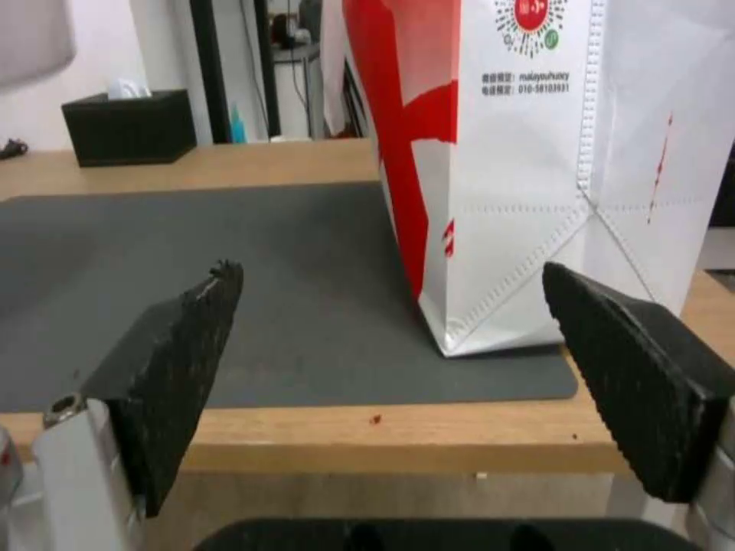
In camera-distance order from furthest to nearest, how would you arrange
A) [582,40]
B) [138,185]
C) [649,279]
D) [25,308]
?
1. [138,185]
2. [25,308]
3. [649,279]
4. [582,40]

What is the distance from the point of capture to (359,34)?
30.4cm

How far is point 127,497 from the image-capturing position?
2.86 inches

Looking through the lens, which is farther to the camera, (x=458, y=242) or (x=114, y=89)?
(x=114, y=89)

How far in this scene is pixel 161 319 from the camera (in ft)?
0.30

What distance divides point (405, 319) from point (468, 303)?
75 mm

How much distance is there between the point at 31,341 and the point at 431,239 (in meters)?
0.38

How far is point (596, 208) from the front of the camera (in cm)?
26.8

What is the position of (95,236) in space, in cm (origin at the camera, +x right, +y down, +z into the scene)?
(-38.0, -3.8, 50.8)

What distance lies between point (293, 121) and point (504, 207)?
1772 mm

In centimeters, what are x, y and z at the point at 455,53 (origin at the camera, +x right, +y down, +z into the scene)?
(5.7, -10.9, 24.5)

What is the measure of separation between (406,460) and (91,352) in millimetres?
291

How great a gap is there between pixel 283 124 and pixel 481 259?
176.6 centimetres

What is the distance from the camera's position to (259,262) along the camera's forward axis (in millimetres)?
441

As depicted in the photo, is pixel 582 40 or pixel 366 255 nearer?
pixel 582 40

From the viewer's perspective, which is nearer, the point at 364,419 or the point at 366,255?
the point at 364,419

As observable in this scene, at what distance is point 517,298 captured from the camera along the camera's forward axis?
11.51 inches

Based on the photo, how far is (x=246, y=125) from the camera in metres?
1.35

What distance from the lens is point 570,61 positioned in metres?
0.24

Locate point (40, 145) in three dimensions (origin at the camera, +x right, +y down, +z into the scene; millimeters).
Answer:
(-781, -227, 869)

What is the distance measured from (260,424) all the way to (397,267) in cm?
20.6

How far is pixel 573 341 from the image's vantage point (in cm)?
11.3

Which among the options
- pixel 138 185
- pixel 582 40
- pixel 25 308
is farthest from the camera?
pixel 138 185
